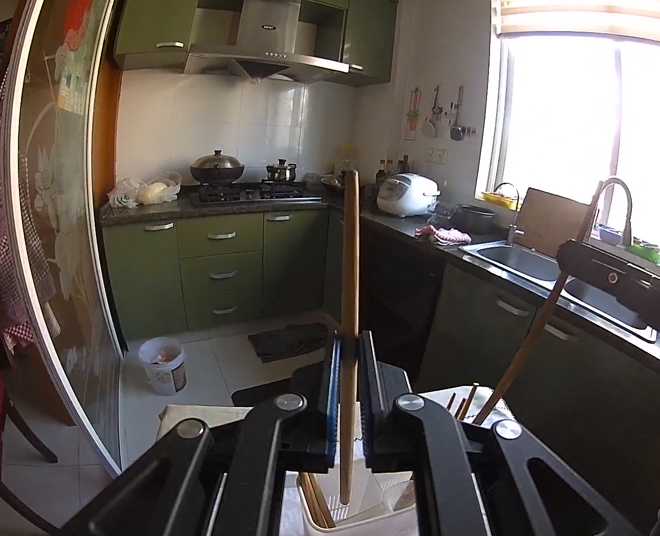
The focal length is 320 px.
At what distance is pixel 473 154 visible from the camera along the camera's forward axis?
150.9 cm

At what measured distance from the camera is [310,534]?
0.20 m

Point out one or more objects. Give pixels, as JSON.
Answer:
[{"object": "wooden chopstick", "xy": [350, 287]}]

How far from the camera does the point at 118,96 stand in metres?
1.39

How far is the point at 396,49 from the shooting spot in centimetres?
174.0

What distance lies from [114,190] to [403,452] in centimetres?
182.7

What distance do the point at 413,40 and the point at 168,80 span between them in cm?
162.0

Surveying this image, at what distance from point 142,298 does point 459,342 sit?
1523 millimetres

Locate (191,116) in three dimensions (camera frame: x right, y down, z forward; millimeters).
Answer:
(-891, -950, 1695)

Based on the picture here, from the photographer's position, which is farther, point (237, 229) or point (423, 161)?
point (423, 161)

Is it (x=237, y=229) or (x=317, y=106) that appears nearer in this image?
(x=237, y=229)

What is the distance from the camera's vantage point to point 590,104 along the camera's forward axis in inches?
36.85

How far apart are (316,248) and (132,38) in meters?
1.63

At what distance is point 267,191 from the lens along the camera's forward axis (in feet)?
5.95

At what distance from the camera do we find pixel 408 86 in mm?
1795

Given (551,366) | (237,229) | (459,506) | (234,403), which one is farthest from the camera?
(237,229)

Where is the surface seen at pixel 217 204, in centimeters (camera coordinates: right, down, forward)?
(-59.0, -32.8, 155.2)

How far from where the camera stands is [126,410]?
3.704 ft
